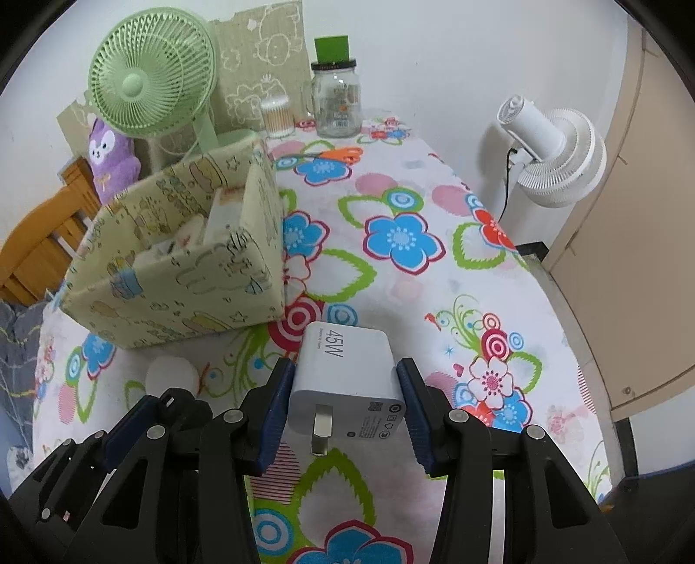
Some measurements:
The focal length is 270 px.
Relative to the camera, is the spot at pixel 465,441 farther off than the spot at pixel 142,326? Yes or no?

no

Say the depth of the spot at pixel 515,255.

The depth is 23.9 cm.

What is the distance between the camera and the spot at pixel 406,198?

That's 29.3 cm.

